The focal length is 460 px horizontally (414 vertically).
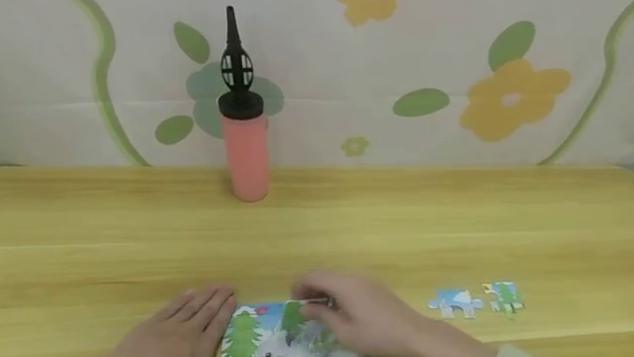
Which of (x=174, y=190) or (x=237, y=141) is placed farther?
(x=174, y=190)

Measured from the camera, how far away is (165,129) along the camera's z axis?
649 mm

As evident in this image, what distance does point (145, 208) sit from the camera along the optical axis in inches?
24.04

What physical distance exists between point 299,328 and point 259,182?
0.233 meters

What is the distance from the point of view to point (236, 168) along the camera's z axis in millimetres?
601

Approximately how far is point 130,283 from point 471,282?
1.326 ft

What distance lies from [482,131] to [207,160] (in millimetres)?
409

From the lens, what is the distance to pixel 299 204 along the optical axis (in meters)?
0.635

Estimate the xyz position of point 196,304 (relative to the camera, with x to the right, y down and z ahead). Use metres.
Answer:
(-0.128, 0.149, 0.494)

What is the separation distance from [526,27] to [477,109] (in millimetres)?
130

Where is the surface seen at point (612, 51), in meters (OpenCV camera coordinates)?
(0.392, -0.187, 0.603)

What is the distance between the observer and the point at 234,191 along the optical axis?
0.636 m

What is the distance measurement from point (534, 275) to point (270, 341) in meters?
0.345

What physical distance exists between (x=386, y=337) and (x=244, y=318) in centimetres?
19.4

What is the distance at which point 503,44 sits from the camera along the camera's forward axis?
1.921ft

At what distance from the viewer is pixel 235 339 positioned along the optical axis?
48.8cm

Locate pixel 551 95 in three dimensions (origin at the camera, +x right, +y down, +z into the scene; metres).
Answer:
(0.334, -0.132, 0.648)

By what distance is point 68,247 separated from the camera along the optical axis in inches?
21.53

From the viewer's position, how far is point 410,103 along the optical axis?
0.637 metres
